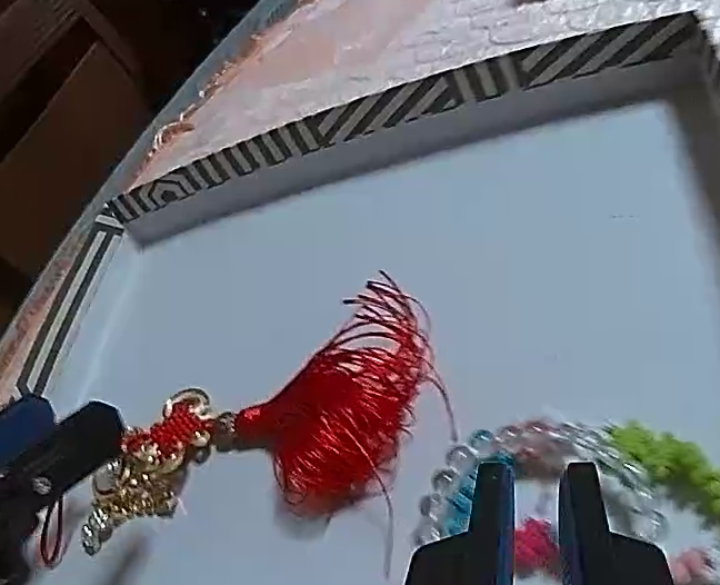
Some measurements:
Give me the depth of pixel <555, 86>.
A) 18 centimetres
B) 11 centimetres
C) 7 centimetres
D) 28 centimetres
D) 28 centimetres
From the camera's point of view, is pixel <180, 30> or pixel <316, 469> farther away?
A) pixel <180, 30>
B) pixel <316, 469>
A) pixel <180, 30>
Pixel <629, 554> is how far from the camera?
A) 5 centimetres
B) 8 centimetres
C) 3 centimetres
B) 8 centimetres
Looking at this photo, is pixel <697, 219> farther from the camera than pixel <656, 45>?
A) No
B) Yes
A) No
What distance is pixel <87, 514> from the camera at?
A) 28 centimetres
B) 16 centimetres
A) 28 centimetres
Any idea how far pixel <180, 30> is from pixel <629, 554>?
A) 93 centimetres
B) 44 centimetres
A) 93 centimetres
